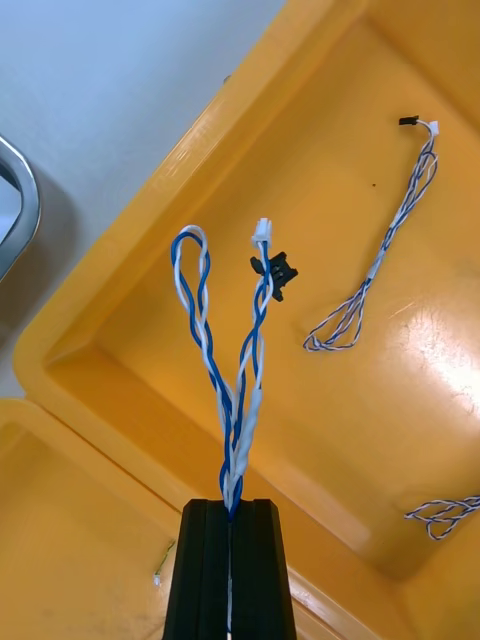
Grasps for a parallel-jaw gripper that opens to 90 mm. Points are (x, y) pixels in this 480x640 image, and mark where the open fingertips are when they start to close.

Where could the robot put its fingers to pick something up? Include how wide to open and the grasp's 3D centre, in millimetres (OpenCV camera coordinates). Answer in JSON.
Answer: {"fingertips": [[356, 252], [395, 268]], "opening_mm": 28, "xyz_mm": [93, -39, 255]}

